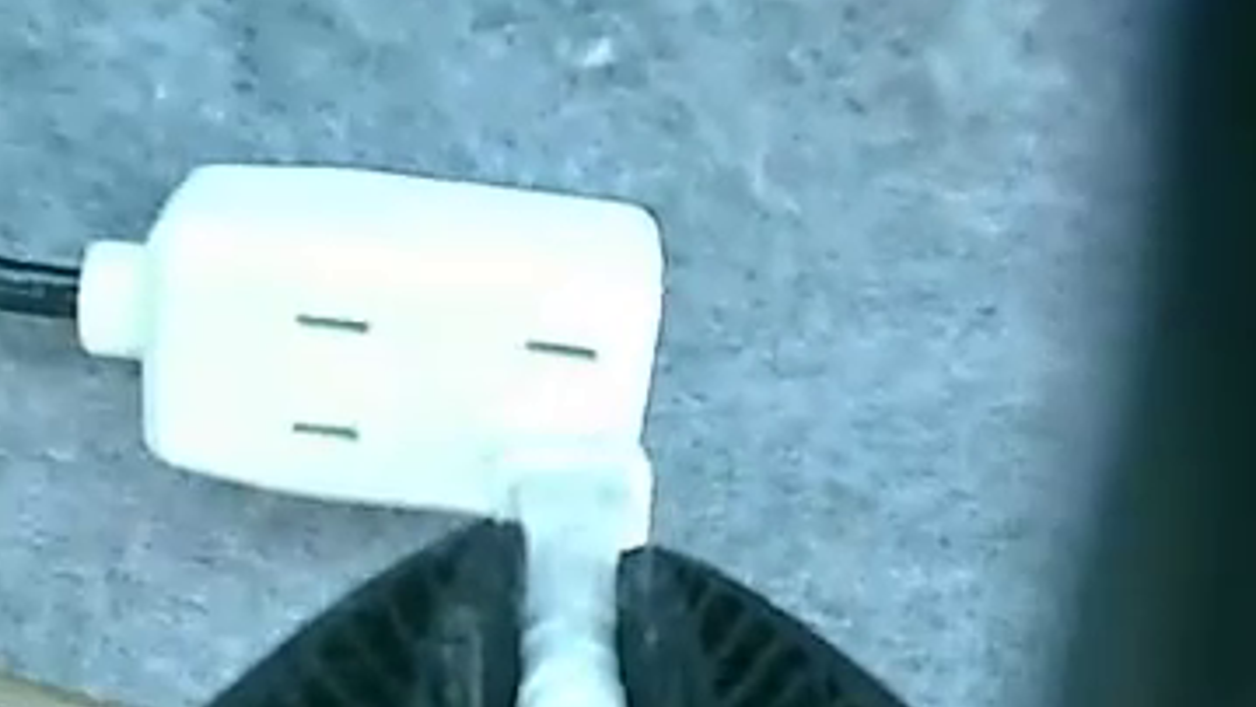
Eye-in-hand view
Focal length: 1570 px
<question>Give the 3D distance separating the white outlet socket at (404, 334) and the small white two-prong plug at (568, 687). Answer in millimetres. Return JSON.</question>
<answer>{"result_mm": 46}</answer>
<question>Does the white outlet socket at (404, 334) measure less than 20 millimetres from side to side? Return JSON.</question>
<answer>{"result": false}</answer>
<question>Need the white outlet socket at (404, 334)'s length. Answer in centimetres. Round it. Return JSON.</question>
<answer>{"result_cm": 6}</answer>
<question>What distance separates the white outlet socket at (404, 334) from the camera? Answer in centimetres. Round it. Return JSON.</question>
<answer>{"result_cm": 15}</answer>
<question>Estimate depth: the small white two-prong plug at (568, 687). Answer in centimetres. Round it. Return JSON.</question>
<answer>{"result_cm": 12}</answer>
